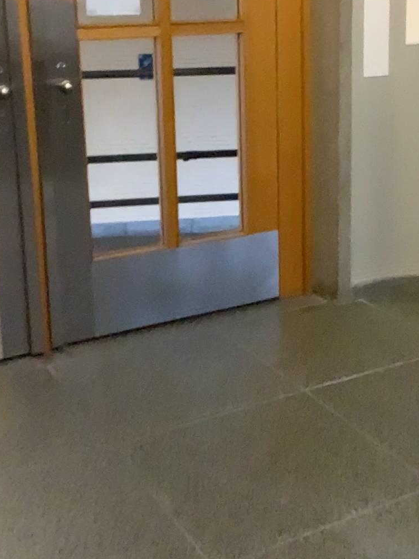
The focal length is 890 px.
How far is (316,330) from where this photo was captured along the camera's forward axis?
363 centimetres

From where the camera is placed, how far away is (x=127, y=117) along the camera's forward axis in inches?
136

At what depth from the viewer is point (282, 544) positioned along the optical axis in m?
2.30

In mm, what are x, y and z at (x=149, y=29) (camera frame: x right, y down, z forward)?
(-234, -950, 3346)

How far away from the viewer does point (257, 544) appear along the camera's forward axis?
230 cm

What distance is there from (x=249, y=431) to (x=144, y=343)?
0.84 meters

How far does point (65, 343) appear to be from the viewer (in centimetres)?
356

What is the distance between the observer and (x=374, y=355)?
11.0 feet

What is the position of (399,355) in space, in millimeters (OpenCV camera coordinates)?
(709, 284, 3352)

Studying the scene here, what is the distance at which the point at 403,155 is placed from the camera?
3.83 metres

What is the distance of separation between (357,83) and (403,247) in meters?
0.78

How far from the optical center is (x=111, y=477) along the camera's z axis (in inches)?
103

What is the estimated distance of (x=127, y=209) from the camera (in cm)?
357

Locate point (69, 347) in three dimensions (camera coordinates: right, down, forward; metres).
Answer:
(-0.54, 0.26, 3.54)
